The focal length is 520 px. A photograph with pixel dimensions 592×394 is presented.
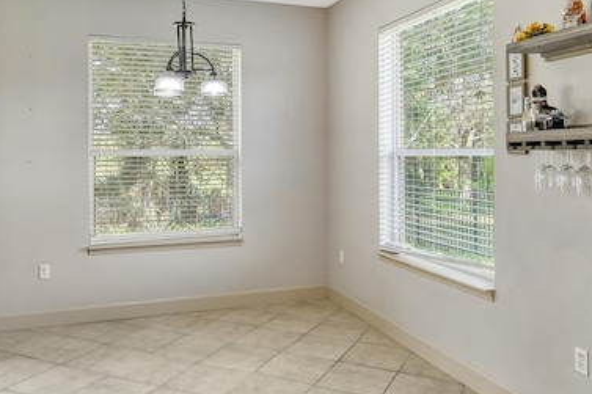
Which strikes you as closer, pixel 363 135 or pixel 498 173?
pixel 498 173

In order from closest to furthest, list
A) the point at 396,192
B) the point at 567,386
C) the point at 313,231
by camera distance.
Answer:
the point at 567,386, the point at 396,192, the point at 313,231

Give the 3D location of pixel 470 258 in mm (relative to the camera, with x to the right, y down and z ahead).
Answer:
(1052, 365, 3262)

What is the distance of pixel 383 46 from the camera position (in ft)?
13.0

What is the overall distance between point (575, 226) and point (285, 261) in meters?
2.79

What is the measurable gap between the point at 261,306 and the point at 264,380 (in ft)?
4.81

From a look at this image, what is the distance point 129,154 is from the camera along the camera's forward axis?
4255 mm

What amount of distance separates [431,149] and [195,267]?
2227mm

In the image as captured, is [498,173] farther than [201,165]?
No

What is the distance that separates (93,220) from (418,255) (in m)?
2.56

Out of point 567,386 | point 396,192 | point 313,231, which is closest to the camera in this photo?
point 567,386

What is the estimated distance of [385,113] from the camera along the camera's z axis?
13.1 ft

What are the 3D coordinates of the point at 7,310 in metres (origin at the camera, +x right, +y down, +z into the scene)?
(-2.23, 0.87, 3.98)

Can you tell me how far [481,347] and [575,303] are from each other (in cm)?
75

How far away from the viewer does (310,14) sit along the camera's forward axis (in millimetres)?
4778

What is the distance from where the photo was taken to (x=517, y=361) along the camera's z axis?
2836 mm

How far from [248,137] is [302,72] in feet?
2.60

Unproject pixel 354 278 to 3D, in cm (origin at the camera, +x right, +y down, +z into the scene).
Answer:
(48, 68, 451)

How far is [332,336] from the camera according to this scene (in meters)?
3.99

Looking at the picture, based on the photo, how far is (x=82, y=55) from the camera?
4055 mm

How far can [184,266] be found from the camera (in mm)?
4487

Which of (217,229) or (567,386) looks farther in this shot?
(217,229)

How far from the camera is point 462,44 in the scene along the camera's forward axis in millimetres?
3194
